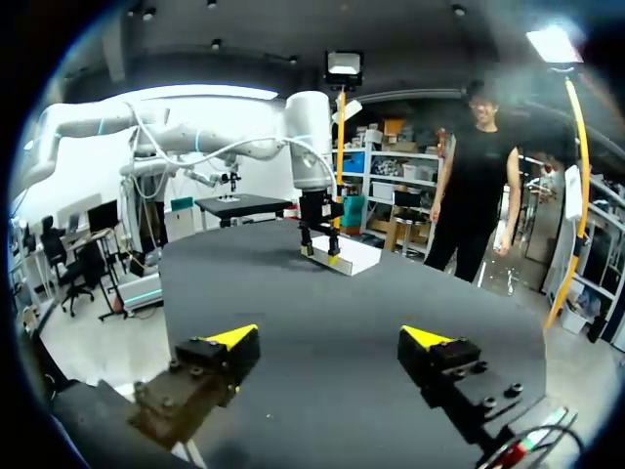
I want to know how far the point at x=382, y=208 is from the camera. Tell me briefly.
Answer: The distance between the lens and the point at x=382, y=208 is 314 centimeters.
So how far away from us is the point at x=253, y=304 in this picture? Tell me briefly.
Answer: Along the camera's viewing axis, the point at x=253, y=304 is 39 centimeters out.
please estimate depth for the point at x=312, y=259
Tell me briefly.
Answer: From the viewpoint of this photo, the point at x=312, y=259 is 62 centimeters away.
Am I right that the point at x=438, y=146 is closer to the camera than the point at x=399, y=182, or not? Yes or no?
Answer: Yes
Distance of the point at x=415, y=112 from the lens? Tell me briefly.
Answer: The point at x=415, y=112 appears at a camera distance of 242 centimeters.
Work out how far the point at x=497, y=192 is from the camera's viewpoint. Tell me briefly.
Answer: Measured from the camera, the point at x=497, y=192 is 81 centimeters away.
The point at x=253, y=304 from the point at x=399, y=182, distance? Tell me briefly.
Answer: The Euclidean distance from the point at x=253, y=304 to the point at x=399, y=182 measures 279 centimeters.
Measure the point at x=415, y=112 to the point at x=497, y=192, straight line. Tell me briefly.
Answer: The Euclidean distance from the point at x=415, y=112 to the point at x=497, y=192 measures 245 centimeters.
